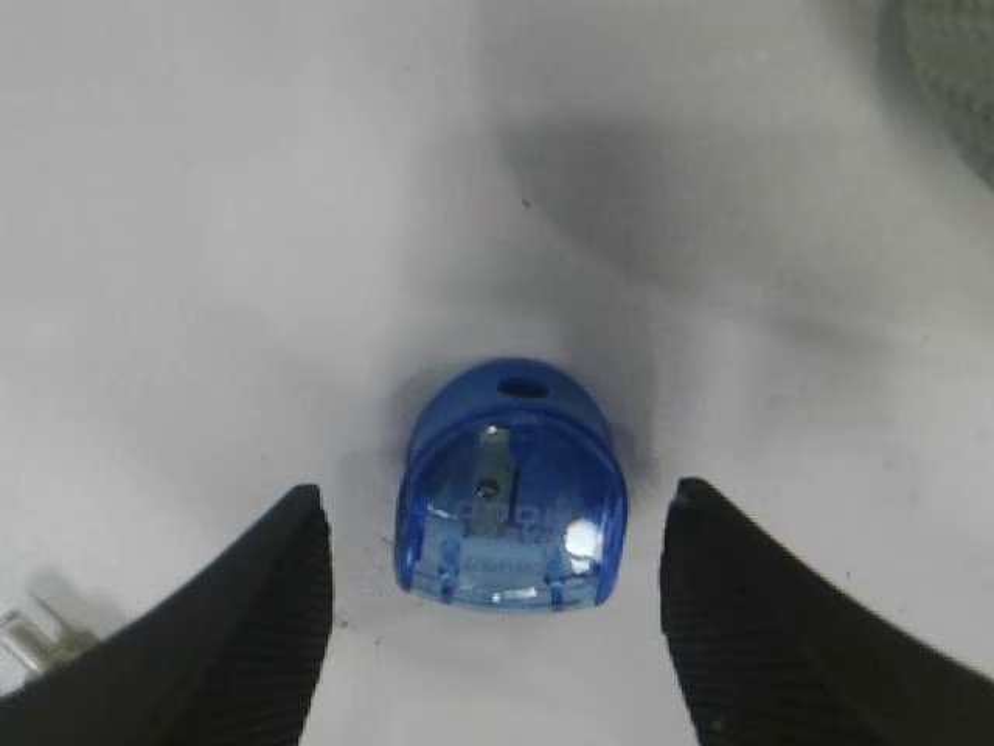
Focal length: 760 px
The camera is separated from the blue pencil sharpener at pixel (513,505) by twelve centimetres.
